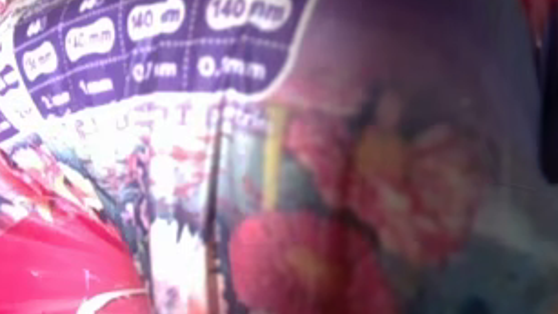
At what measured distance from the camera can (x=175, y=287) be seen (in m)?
0.064

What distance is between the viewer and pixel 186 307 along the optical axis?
0.064 meters

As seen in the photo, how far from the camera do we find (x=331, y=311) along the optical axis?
0.206ft

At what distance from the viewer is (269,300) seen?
0.063m
